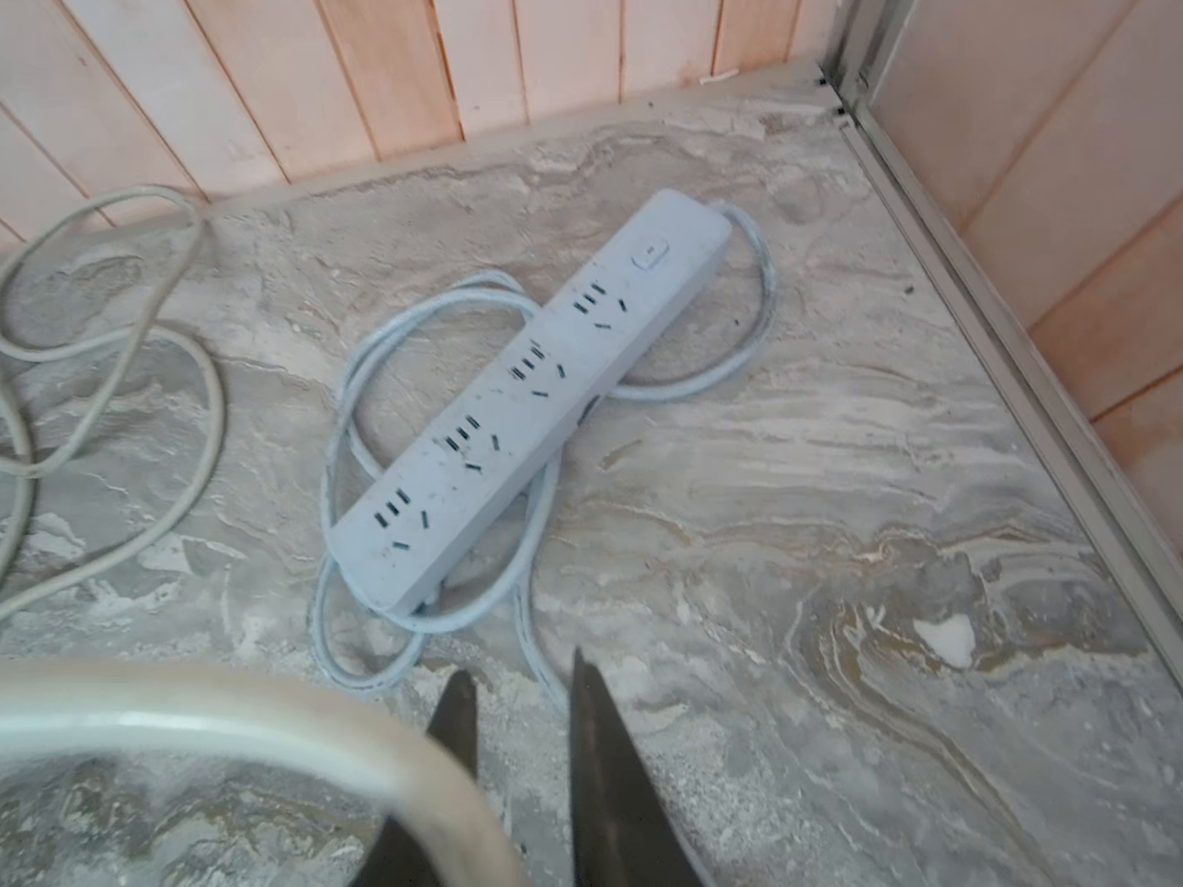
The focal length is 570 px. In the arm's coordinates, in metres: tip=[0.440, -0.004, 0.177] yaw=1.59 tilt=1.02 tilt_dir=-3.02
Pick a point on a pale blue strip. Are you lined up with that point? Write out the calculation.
Pale blue strip: at (532, 403)
Spot straight below the gripper: (591, 730)
Gap right in the picture ~ -0.018 m
Gap up in the picture ~ 0.116 m
Picture right, in the arm's axes = (cos(yaw), sin(yaw)) = (cos(1.59), sin(1.59)) = (-0.019, 1.000)
Picture up, in the arm's axes = (-sin(yaw), cos(yaw)) = (-1.000, -0.019)
Move = gap right * picture right + gap up * picture up = -0.018 * (-0.019, 1.000) + 0.116 * (-1.000, -0.019) = (-0.116, -0.020) m
Target = tip + move = (0.440, -0.004) + (-0.116, -0.020) = (0.324, -0.024) m
Length of the move = sqrt((-0.116)**2 + (-0.020)**2) = 0.118 m
Lined up (within 0.02 m)? 0.118 >= 0.02, so no
